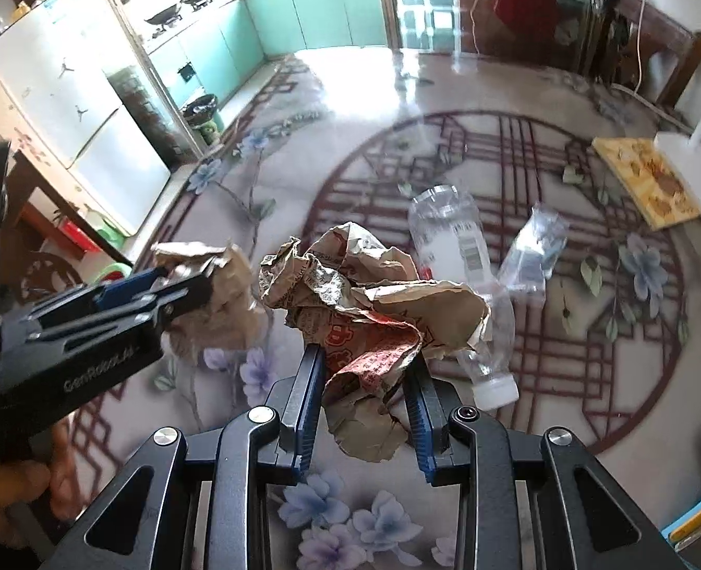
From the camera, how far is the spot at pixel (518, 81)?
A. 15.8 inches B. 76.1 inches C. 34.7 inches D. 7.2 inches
A. 15.8 inches
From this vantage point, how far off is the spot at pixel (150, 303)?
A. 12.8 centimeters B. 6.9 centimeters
A. 12.8 centimeters
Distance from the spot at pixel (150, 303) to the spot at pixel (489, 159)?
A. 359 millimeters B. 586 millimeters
A. 359 millimeters
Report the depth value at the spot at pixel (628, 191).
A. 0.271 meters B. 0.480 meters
A. 0.271 meters
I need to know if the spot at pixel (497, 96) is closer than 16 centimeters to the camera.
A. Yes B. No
B. No
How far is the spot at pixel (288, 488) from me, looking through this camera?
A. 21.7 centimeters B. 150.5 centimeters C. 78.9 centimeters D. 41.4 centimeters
A. 21.7 centimeters
